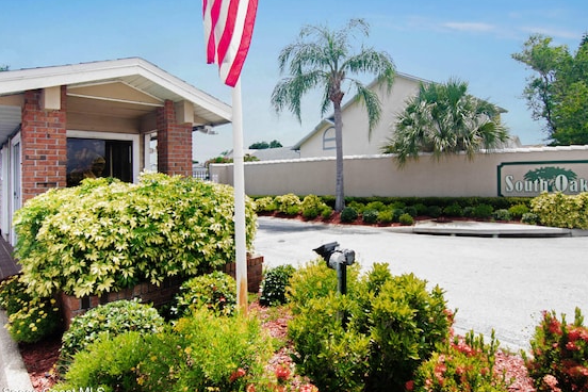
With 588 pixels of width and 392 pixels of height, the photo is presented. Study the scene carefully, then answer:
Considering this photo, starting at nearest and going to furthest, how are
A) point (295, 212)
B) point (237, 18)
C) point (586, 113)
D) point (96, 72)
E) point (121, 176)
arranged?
point (237, 18) < point (96, 72) < point (121, 176) < point (295, 212) < point (586, 113)

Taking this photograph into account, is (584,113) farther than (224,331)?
Yes

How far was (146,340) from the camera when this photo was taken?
3058mm

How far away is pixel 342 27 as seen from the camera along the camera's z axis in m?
15.5

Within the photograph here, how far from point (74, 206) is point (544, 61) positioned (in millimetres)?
38572

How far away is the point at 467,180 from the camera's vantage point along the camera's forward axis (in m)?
15.3

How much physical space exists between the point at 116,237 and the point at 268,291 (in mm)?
1939

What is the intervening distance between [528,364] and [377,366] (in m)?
1.11

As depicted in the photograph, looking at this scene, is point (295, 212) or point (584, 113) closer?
point (295, 212)

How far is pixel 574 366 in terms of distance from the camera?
242 centimetres

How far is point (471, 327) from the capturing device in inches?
172

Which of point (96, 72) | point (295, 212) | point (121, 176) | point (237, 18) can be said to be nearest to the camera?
point (237, 18)

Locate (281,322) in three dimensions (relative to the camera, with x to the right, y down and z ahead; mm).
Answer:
(-133, 1380, 4229)

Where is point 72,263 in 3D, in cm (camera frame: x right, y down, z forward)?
(-224, 68, 394)

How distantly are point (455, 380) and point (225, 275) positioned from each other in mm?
2832

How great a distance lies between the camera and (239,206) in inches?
147

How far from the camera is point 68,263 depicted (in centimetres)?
402

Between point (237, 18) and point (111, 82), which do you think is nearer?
point (237, 18)

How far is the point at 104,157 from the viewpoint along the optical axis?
935cm

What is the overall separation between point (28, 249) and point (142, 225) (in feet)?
4.72

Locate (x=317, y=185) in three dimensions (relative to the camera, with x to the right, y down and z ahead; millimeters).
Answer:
(1246, -534, 19787)

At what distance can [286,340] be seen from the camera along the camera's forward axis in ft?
11.9

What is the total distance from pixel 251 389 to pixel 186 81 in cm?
630
